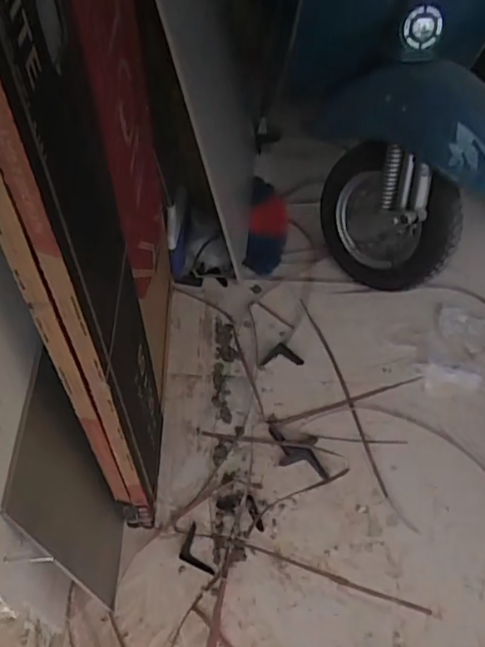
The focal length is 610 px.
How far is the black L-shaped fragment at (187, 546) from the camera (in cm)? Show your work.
Opposite edges: (192, 523), (213, 575)
Real size: about 10.9 cm
Size in the image = sqrt((213 - 192)^2 + (575 - 523)^2) = 56 px
Distance from the camera = focal length * real size / size in the image = 610 * 10.9 / 56 = 118.7 cm
